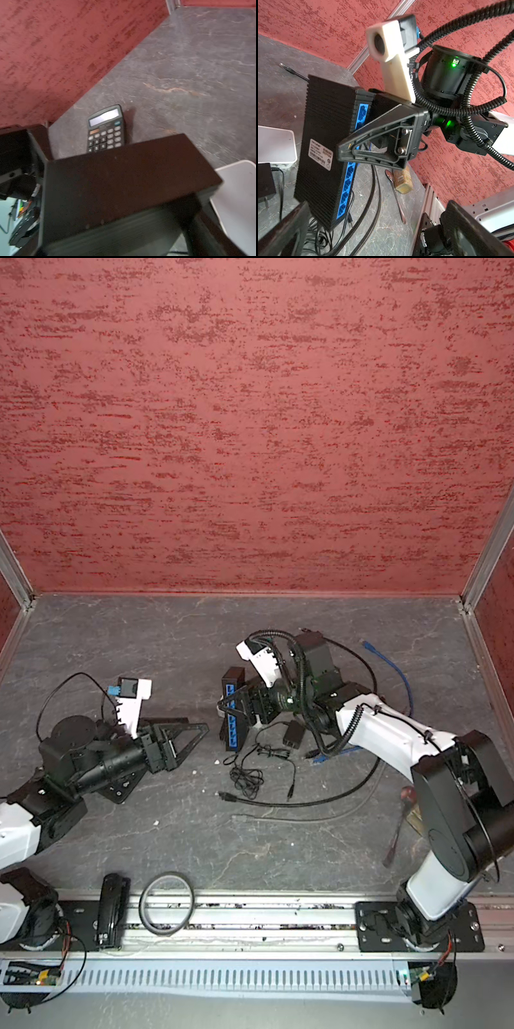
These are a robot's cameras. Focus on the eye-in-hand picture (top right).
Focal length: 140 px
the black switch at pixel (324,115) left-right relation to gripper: Left
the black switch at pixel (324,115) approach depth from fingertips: 0.068 m
